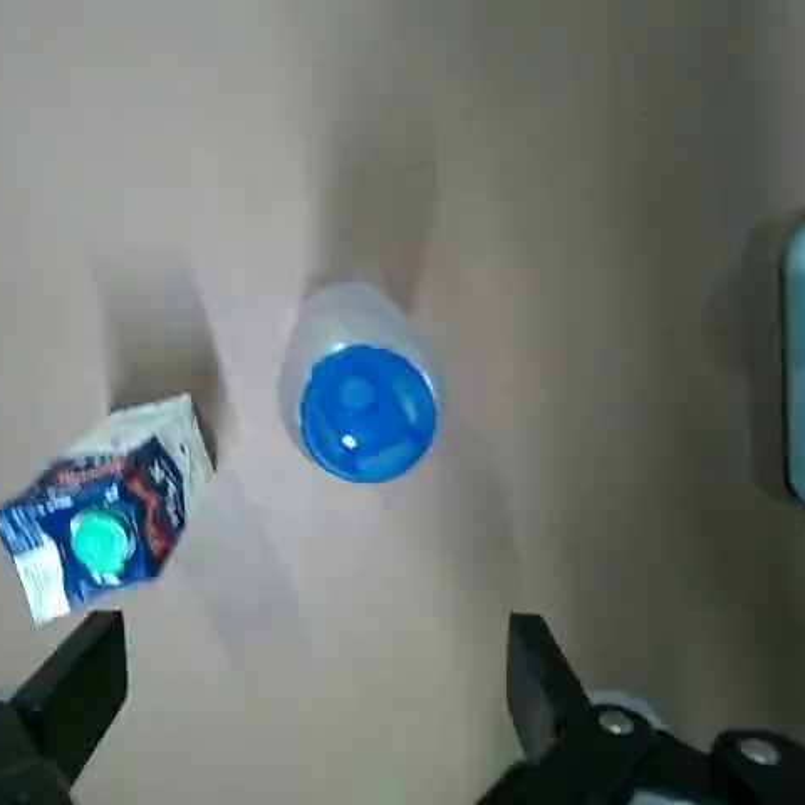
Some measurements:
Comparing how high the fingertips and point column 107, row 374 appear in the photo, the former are lower.
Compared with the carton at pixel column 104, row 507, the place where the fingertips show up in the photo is lower.
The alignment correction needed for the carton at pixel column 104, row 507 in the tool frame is 13.5 centimetres left and 2.9 centimetres down.
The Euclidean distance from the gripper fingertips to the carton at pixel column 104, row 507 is 24.4 centimetres.
